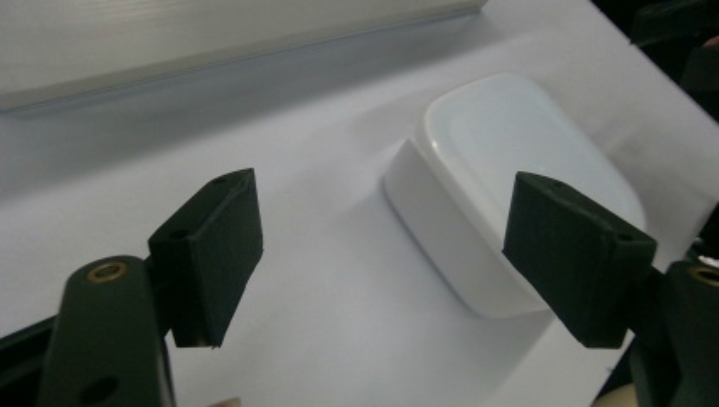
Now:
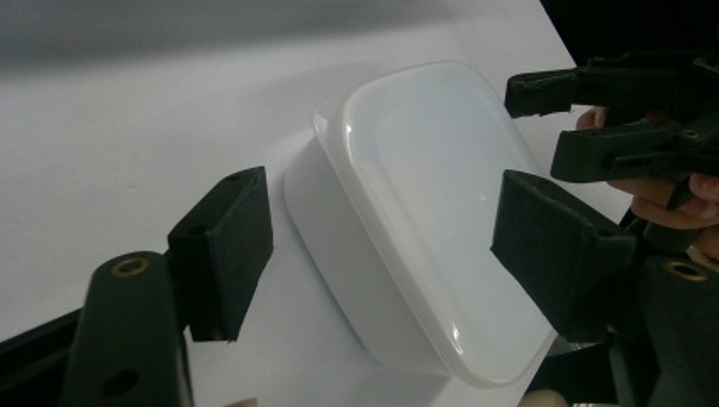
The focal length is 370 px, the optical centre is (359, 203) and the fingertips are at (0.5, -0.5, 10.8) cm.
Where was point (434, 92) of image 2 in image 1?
[493, 98]
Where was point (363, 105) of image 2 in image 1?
[438, 114]
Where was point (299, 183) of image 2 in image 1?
[398, 179]
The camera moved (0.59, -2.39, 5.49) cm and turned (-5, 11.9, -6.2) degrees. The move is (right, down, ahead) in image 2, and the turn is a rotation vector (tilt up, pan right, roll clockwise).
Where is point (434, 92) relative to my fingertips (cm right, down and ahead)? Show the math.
Same point in image 1: (493, 98)
Lens distortion: small, but the shift is too small to rely on once the turn is undone
Depth: about 15.9 cm
Right of the camera = (x - centre x) * depth / focal length = (434 - 359) * 15.9 / 370 = 3.2 cm
Down from the camera = (y - centre y) * depth / focal length = (92 - 203) * 15.9 / 370 = -4.8 cm
Offset = (right, down, depth) - fingertips = (3.2, -4.8, 15.9) - (0.5, -0.5, 10.8) = (2.7, -4.3, 5.1) cm
Would closing now pinch that exact spot? no
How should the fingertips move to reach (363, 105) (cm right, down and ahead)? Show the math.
Same point in image 1: (438, 114)
Lens distortion: small
Without the rotation = (438, 114) rotated by (5, -11.9, 6.2) degrees = (372, 87)
Disparity in y = 87 - 105 = -18 px
Pixels from centre = 87 - 203 = -116 px
Depth = (focal length * move down - pixels from centre * move ahead) / disparity = (370 * (-2.39) - (-116) * 5.49) / (-18) = (-884.3 - (-636.84)) / (-18) = -247.46 / (-18) = 13.7 cm
Right of the camera = (x - centre x) * depth / focal length = (363 - 359) * 13.7 / 370 = 0.1 cm
Down from the camera = (y - centre y) * depth / focal length = (105 - 203) * 13.7 / 370 = -3.6 cm
Offset = (right, down, depth) - fingertips = (0.1, -3.6, 13.7) - (0.5, -0.5, 10.8) = (-0.4, -3.1, 2.9) cm
Would closing now pinch that exact spot? no
